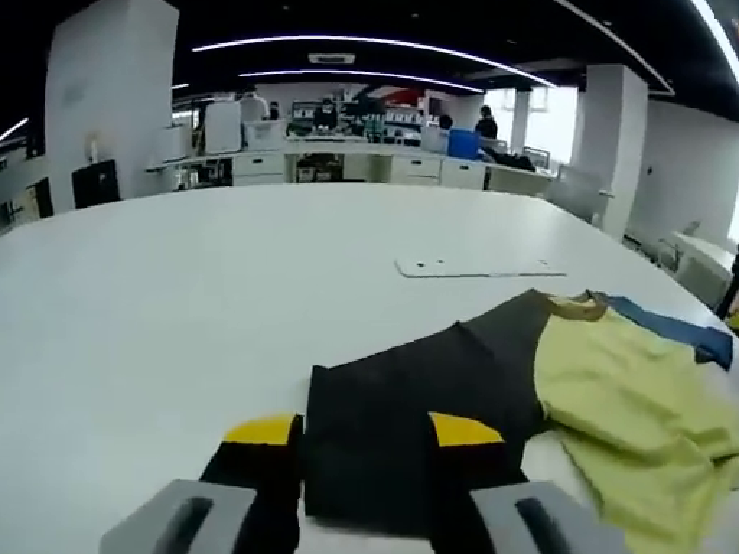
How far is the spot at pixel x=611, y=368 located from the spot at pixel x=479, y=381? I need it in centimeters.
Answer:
About 16.0 cm, straight-line.
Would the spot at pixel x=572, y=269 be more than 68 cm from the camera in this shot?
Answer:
Nope
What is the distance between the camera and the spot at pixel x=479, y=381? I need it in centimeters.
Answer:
The spot at pixel x=479, y=381 sits about 22.6 cm away.
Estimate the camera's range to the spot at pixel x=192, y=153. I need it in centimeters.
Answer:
Looks like 197.1 cm.
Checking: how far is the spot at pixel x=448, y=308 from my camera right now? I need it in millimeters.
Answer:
About 337 mm.
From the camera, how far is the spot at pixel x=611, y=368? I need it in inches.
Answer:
9.1 in, roughly.
